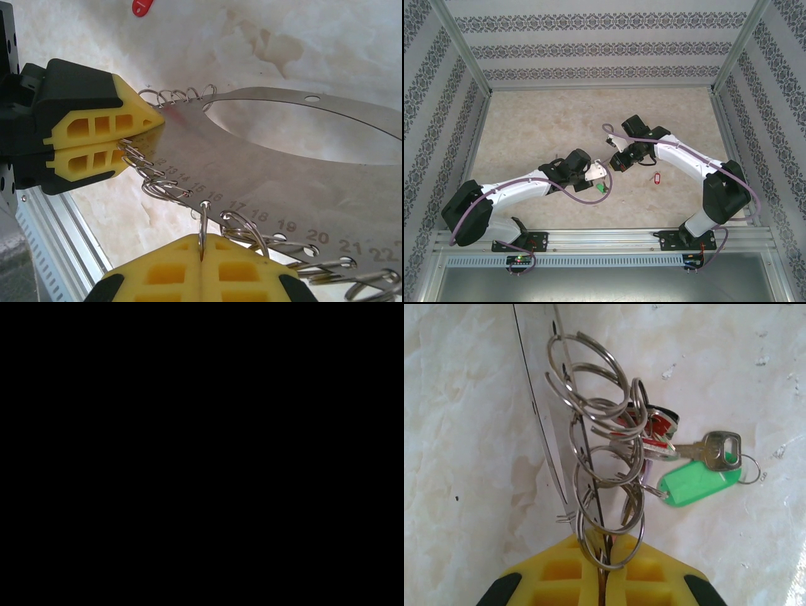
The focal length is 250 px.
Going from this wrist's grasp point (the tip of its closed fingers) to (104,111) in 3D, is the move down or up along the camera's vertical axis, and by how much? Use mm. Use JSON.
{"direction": "up", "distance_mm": 57}

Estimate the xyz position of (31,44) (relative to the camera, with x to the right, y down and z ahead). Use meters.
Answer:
(-0.238, -0.153, 0.342)

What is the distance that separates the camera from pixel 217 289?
5.7 cm

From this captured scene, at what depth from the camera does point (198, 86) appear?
0.225 m

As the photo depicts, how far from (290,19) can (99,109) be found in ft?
0.519

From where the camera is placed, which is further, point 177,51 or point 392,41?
point 177,51

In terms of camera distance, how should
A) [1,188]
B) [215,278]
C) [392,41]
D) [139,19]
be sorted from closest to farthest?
1. [215,278]
2. [1,188]
3. [392,41]
4. [139,19]

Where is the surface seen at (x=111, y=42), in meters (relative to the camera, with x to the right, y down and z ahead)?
(-0.099, -0.123, 0.272)

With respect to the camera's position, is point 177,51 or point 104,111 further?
point 177,51

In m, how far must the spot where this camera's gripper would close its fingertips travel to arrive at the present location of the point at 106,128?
0.080

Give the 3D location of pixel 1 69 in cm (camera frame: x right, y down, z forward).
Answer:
(-9.7, -4.1, 11.8)

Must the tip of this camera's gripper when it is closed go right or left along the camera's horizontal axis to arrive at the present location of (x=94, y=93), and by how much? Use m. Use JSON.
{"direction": "left", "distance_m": 0.053}

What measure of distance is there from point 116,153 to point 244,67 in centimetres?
12.6

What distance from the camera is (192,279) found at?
0.062 metres

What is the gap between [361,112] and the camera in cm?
16.8

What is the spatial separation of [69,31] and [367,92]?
0.329 metres

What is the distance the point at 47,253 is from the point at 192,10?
1.167 ft

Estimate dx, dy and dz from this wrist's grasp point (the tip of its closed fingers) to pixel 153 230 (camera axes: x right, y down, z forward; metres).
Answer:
(-0.049, 0.043, 0.159)

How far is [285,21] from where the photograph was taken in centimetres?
18.9

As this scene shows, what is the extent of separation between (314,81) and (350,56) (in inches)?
1.06

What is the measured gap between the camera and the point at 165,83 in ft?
0.792

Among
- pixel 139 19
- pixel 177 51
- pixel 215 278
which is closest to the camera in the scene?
pixel 215 278

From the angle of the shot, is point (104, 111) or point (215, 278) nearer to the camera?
point (215, 278)

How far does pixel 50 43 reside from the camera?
1.058 feet

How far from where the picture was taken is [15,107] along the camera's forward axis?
103 millimetres

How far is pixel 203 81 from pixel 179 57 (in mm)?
36

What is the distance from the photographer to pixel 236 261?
0.231 ft
